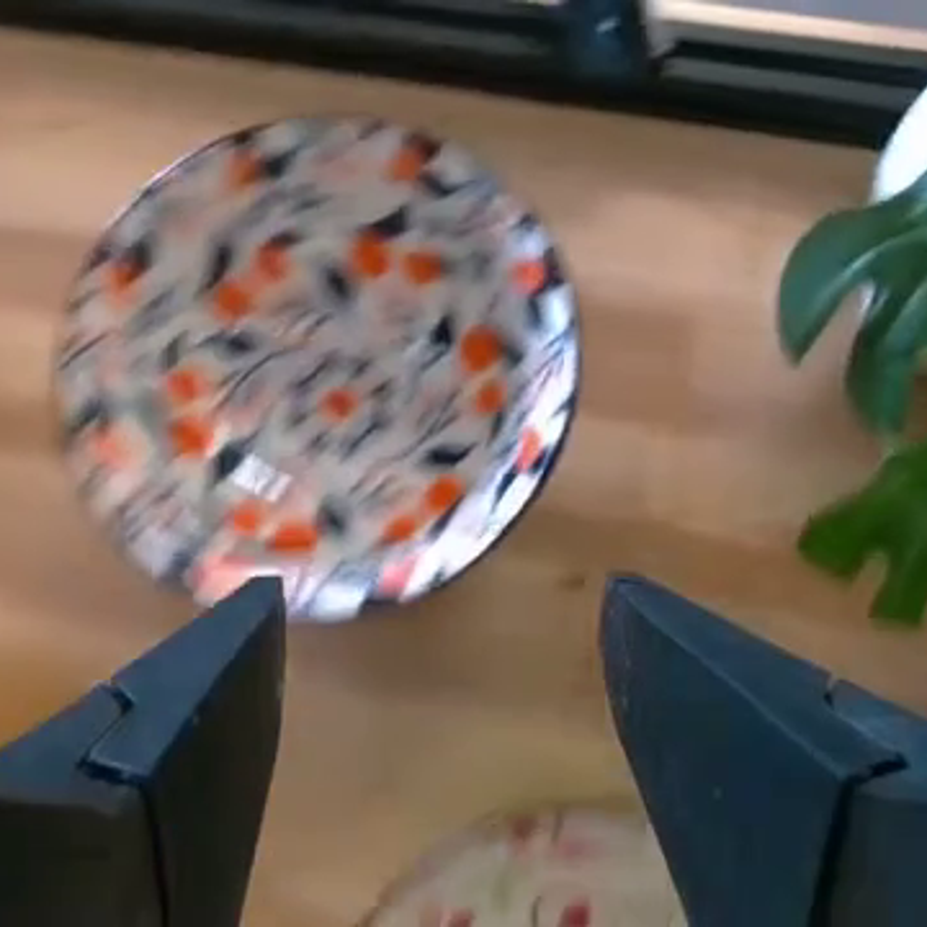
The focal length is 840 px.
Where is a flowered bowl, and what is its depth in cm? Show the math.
Pixel: (320, 361)
Opposite edges: (134, 559), (495, 181)
Span in pixels = sqrt((495 - 134)^2 + (559 - 181)^2) = 523 px
Real span ≈ 12.2 cm
Depth = focal length * real span / span in pixels = 840 * 12.2 / 523 = 19.6 cm
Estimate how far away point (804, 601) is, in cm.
22.4
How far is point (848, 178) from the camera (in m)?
0.247
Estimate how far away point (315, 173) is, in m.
0.207
